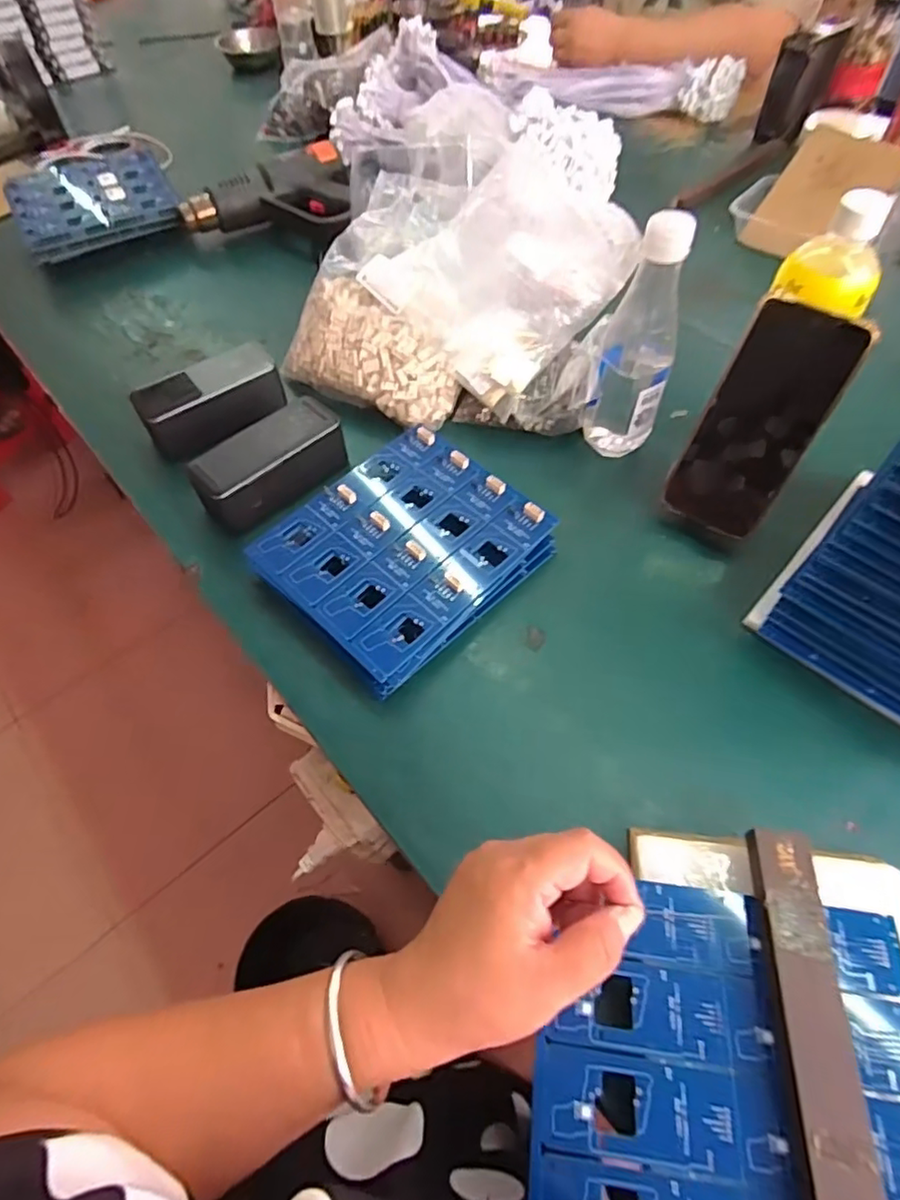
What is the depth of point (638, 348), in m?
0.46
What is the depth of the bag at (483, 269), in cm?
62.3
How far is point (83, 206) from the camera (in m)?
0.77
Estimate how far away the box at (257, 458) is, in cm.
53.0
